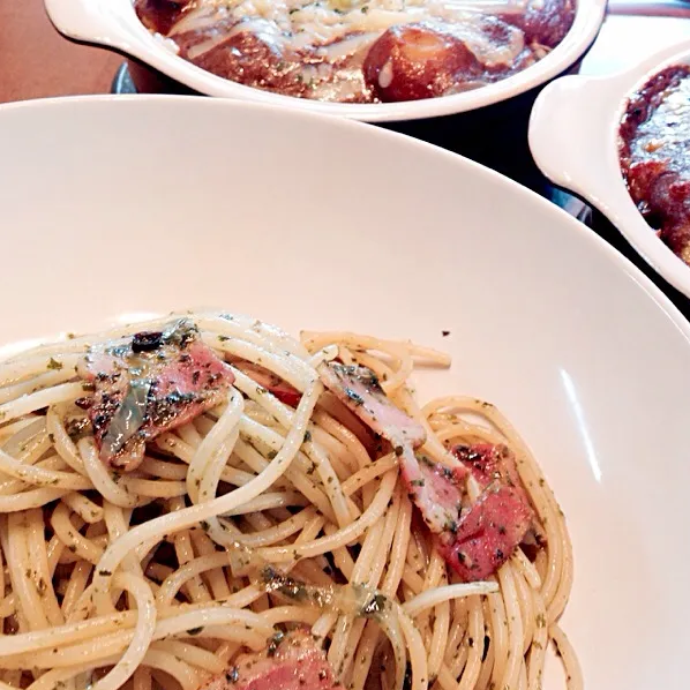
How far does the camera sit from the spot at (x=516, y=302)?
30.0 cm
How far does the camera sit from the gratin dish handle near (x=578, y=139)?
33.1 cm
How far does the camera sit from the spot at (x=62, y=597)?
25.4 cm
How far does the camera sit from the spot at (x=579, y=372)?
28.9 cm
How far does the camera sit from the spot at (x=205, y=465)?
24.7 cm
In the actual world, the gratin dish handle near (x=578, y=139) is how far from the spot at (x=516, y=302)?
6.4 cm
